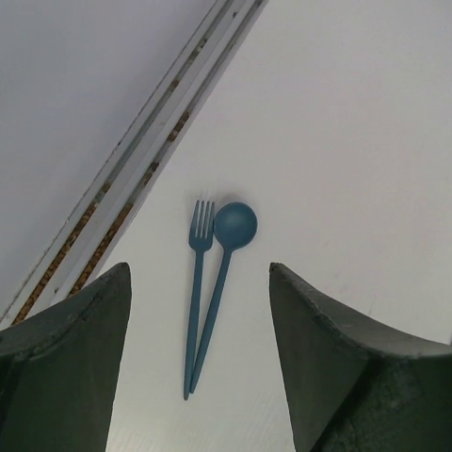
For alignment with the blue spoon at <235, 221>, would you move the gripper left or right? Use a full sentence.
Horizontally, the blue spoon at <235, 221> is offset from the gripper to the right.

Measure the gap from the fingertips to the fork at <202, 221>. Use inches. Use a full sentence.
The distance from the fingertips to the fork at <202, 221> is 8.1in.

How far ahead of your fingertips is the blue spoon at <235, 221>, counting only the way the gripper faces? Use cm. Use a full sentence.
The along-axis distance from the fingertips to the blue spoon at <235, 221> works out to 14.5cm.

